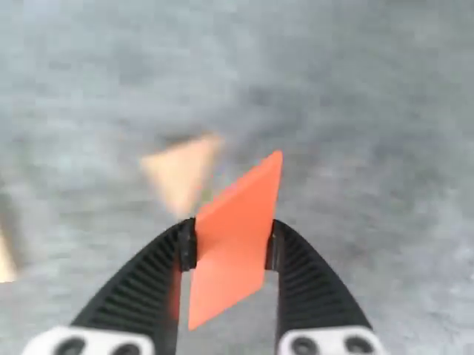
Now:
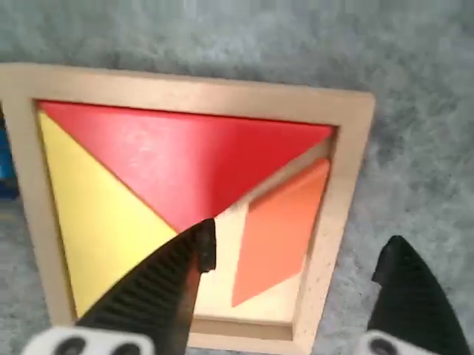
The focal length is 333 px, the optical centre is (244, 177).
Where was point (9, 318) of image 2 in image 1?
out of view
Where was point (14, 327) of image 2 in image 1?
out of view
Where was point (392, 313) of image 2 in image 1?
on the gripper
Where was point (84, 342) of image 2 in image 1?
on the gripper
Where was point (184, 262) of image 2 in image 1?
on the gripper
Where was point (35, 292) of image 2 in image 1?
out of view
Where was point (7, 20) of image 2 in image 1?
out of view
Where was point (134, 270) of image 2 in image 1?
on the gripper
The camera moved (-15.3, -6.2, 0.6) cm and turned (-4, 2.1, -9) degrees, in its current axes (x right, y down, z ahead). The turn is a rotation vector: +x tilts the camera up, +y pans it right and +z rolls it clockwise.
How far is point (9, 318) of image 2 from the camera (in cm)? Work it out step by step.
In image 1: out of view, so can't triangulate
Depth by eye ~ 16.5 cm
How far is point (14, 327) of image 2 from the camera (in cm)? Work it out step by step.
In image 1: out of view, so can't triangulate
Depth by eye ~ 16.8 cm
